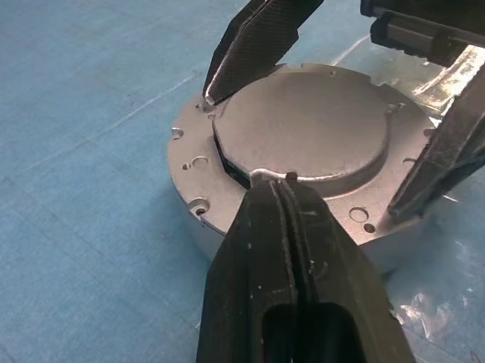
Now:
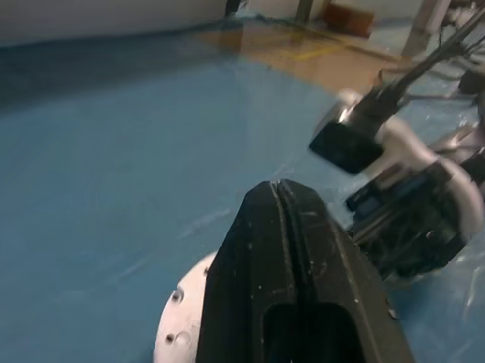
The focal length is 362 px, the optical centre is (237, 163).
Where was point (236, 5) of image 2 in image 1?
out of view
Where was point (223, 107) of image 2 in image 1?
out of view
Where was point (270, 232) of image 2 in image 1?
on the gripper
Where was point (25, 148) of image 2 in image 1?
out of view
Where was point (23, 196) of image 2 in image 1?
out of view
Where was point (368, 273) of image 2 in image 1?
on the gripper
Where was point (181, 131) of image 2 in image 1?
out of view
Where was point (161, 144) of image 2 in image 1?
[147, 6]
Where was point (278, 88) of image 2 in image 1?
out of view
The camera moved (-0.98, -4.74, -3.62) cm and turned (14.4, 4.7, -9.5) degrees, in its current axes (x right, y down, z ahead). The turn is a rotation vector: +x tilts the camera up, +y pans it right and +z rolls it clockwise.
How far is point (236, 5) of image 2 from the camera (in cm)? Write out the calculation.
In image 1: out of view, so can't triangulate
Estimated depth ≈ 92.2 cm
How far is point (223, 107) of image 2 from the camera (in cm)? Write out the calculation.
In image 1: out of view, so can't triangulate
Estimated depth ≈ 44.1 cm
